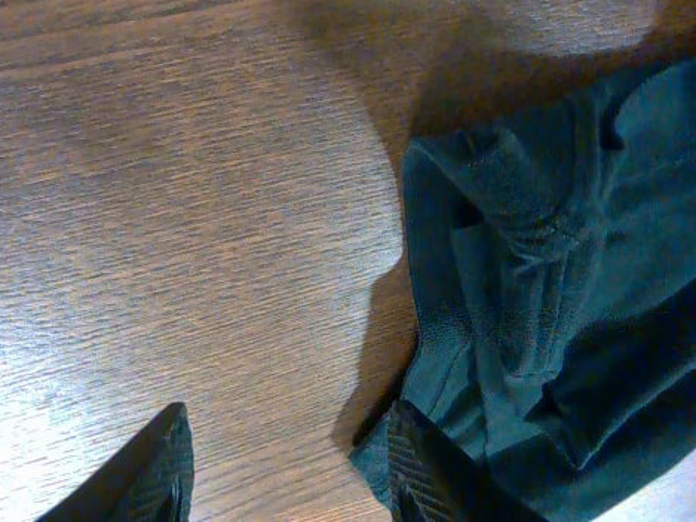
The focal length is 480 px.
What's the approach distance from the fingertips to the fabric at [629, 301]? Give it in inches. 2.4 in
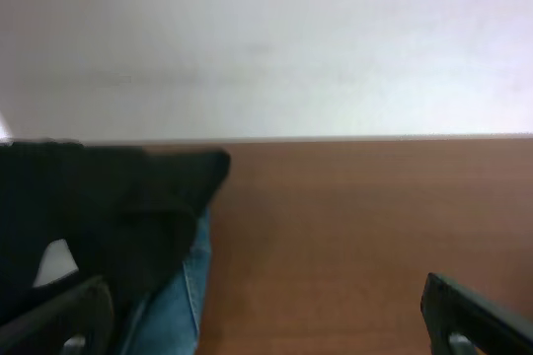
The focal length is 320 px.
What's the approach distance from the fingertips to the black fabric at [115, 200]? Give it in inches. 5.8 in
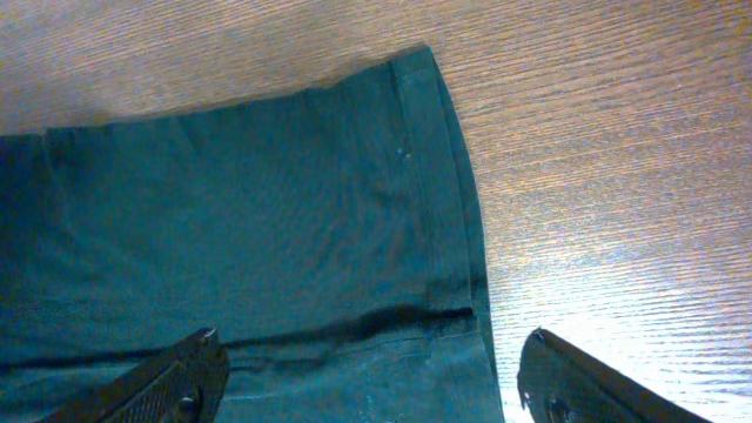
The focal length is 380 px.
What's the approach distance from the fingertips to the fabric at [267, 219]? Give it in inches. 5.8 in
